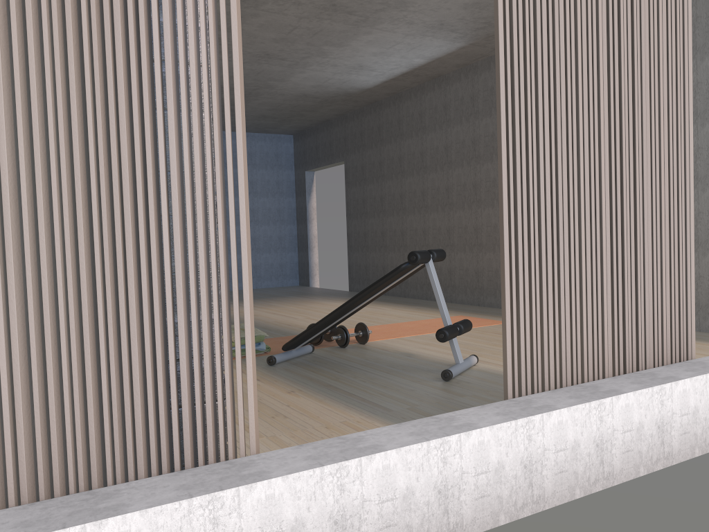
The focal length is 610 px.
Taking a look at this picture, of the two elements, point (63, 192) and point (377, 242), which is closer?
point (63, 192)

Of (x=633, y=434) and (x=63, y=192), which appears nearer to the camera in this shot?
(x=63, y=192)

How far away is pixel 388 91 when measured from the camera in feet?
26.8

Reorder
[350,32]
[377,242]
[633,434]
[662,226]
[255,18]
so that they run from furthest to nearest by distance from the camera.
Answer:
[377,242] > [350,32] > [255,18] > [662,226] > [633,434]

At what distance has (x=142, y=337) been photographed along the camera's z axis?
61.3 inches

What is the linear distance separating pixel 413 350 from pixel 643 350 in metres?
2.12

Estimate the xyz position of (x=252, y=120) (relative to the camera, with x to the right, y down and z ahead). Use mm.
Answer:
(-1621, -2314, 9747)

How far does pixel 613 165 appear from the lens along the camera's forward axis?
2.39m

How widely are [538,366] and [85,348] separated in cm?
152

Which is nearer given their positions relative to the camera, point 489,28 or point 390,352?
point 390,352

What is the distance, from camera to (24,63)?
4.62ft

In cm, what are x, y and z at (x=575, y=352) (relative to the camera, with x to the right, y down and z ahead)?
(83, 33, 231)

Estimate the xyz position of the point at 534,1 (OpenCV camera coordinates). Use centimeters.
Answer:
(64, -94, 219)

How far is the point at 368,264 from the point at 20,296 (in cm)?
783

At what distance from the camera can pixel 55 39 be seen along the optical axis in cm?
142

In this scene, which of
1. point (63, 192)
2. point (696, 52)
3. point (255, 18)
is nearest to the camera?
point (63, 192)

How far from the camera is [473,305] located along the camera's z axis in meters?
7.16

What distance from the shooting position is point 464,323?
12.4ft

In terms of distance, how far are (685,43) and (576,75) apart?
694 mm

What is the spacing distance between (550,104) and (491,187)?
4.66m

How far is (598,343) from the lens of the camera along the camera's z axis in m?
2.38

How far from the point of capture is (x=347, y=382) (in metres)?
3.58

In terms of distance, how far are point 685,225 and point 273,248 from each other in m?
8.95
